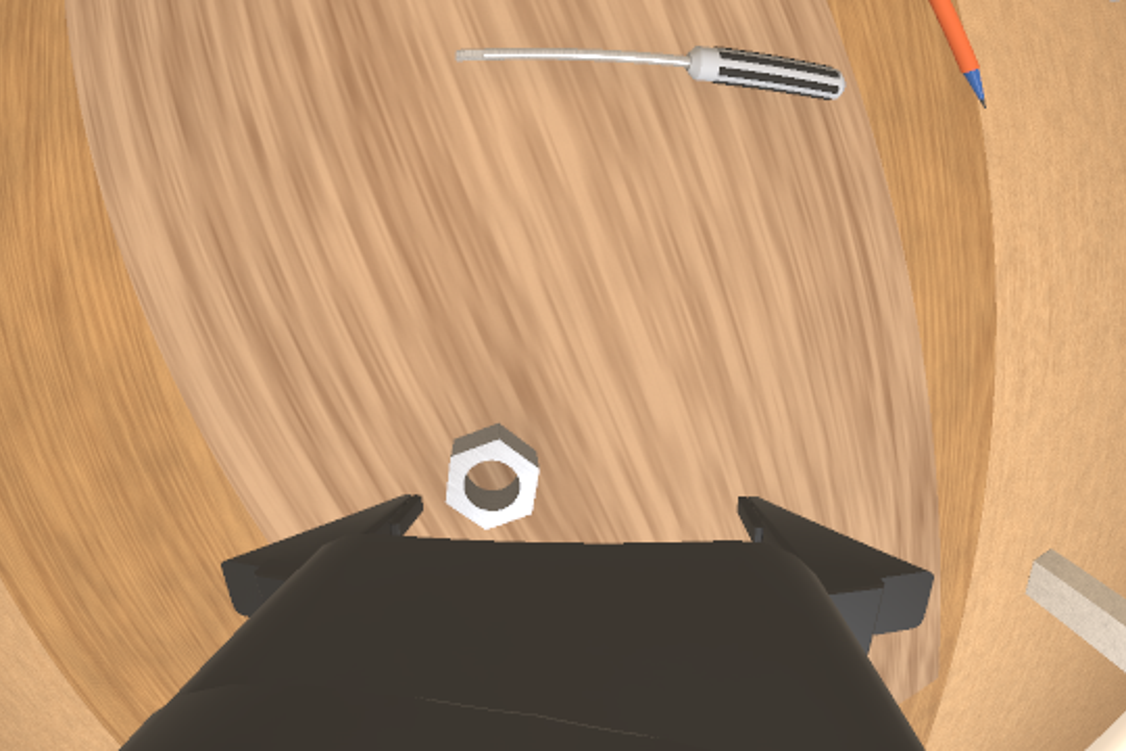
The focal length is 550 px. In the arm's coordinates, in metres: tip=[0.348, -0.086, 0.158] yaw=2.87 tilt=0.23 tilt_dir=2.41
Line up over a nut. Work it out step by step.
Nut: at (501, 499)
Spot straight below the gripper: (548, 404)
Offset right in the image ≈ -0.021 m
Offset up in the image ≈ -0.034 m
Image right, in the arm's axes = (cos(yaw), sin(yaw)) = (cos(2.87), sin(2.87)) = (-0.963, 0.268)
Image up, in the arm's axes = (-sin(yaw), cos(yaw)) = (-0.268, -0.963)
Move = offset right * image right + offset up * image up = -0.021 * (-0.963, 0.268) + (-0.034) * (-0.268, -0.963) = (0.029, 0.027) m
Target = tip + move = (0.348, -0.086) + (0.029, 0.027) = (0.377, -0.059) m
Distance to move = sqrt(0.029^2 + 0.027^2) = 0.040 m
Lined up to begin with (within 0.02 m)? 0.040 >= 0.02, so no
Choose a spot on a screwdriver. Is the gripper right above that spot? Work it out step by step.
Screwdriver: at (699, 67)
Spot straight below the gripper: (548, 404)
Offset right in the image ≈ 0.054 m
Offset up in the image ≈ 0.124 m
Image right, in the arm's axes = (cos(yaw), sin(yaw)) = (cos(2.87), sin(2.87)) = (-0.963, 0.268)
Image up, in the arm's axes = (-sin(yaw), cos(yaw)) = (-0.268, -0.963)
Move = offset right * image right + offset up * image up = 0.054 * (-0.963, 0.268) + 0.124 * (-0.268, -0.963) = (-0.085, -0.105) m
Target = tip + move = (0.348, -0.086) + (-0.085, -0.105) = (0.263, -0.191) m
Distance to move = sqrt((-0.085)^2 + (-0.105)^2) = 0.135 m
Lined up (within 0.02 m)? 0.135 >= 0.02, so no
